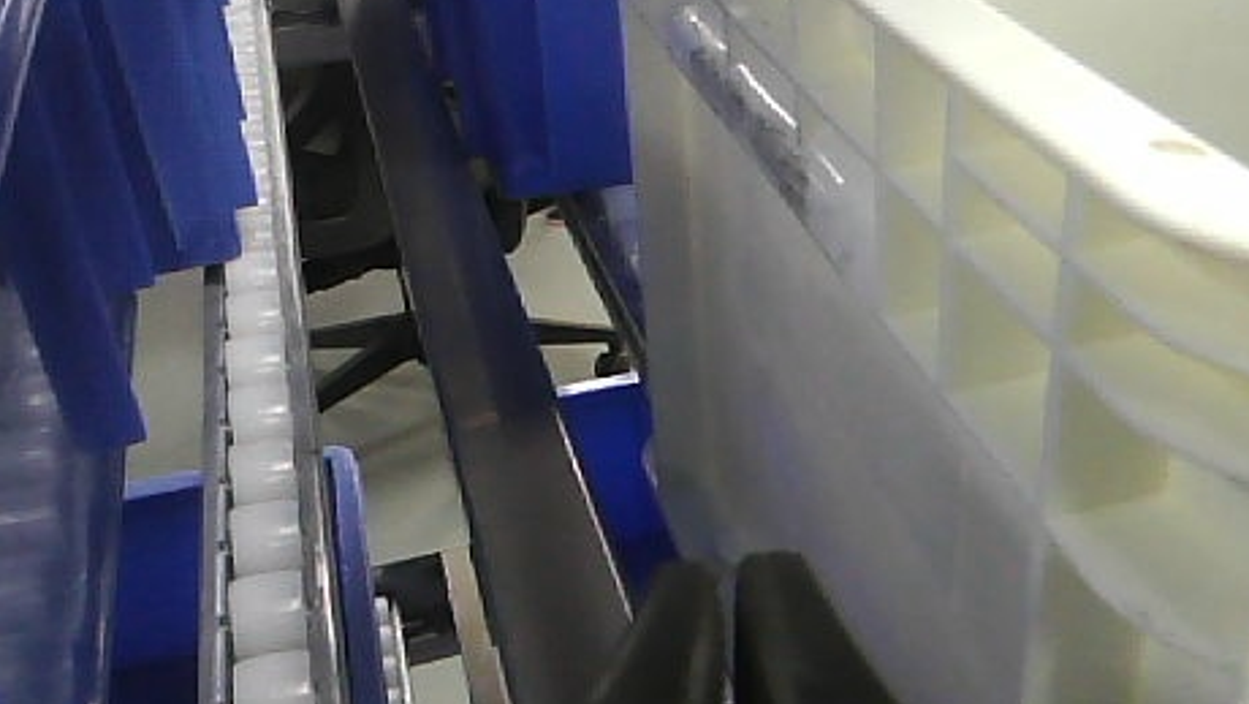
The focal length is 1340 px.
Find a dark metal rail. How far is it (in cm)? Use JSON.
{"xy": [473, 458], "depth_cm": 43.0}
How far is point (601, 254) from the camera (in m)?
0.612
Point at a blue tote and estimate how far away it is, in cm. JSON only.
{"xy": [12, 265], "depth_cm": 37.5}
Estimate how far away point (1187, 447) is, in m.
0.141
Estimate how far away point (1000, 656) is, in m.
0.192
